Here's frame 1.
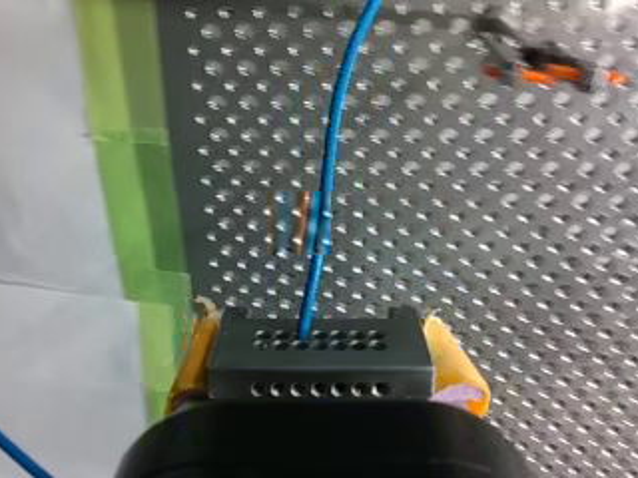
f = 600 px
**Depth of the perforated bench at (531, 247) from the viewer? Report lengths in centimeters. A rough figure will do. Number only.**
38

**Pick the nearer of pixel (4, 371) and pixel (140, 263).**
pixel (140, 263)

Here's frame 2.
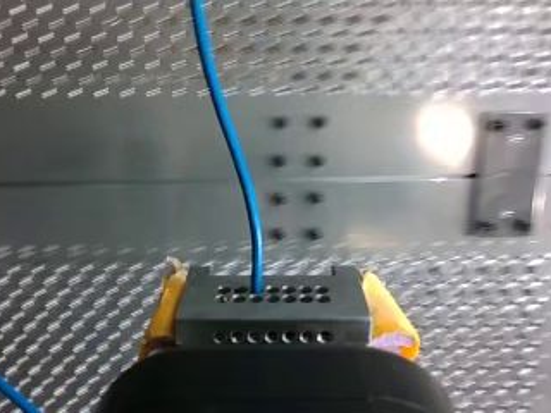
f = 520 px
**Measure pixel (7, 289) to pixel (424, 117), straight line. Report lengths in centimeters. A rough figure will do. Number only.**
37

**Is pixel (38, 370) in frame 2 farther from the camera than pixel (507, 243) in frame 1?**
yes

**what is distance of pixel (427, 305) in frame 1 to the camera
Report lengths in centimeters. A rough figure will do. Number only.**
40

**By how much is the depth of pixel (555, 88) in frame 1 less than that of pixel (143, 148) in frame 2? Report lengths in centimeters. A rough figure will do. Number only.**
7

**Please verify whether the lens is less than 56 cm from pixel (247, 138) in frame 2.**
yes

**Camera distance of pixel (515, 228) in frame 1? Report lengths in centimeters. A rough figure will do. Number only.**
37

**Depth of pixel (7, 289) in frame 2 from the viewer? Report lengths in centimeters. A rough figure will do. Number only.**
43

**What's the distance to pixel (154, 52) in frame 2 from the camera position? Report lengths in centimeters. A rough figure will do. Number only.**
40

